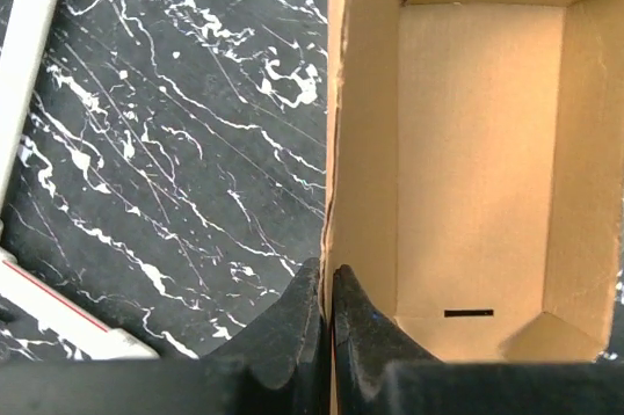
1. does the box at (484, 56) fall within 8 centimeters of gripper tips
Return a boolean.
False
